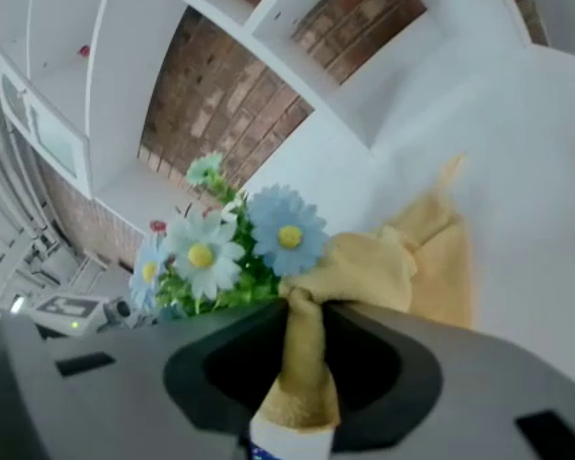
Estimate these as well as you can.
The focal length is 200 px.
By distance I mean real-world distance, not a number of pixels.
The vector from point (x=124, y=250) to point (x=343, y=218) has a length of 90.8 inches.
The direct distance between point (x=438, y=96) and point (x=433, y=175) works out to 5.7 inches.
Between point (x=167, y=88) and point (x=293, y=279), the lens is nearest to point (x=293, y=279).
Of point (x=124, y=250) and point (x=438, y=96), nearest the camera position is point (x=438, y=96).
Point (x=343, y=218) sits 11.2 inches from the camera.
Seen from the camera, point (x=335, y=223) lies at a depth of 11.6 inches.
In this image, the depth of point (x=433, y=175) is roughly 7.3 inches.
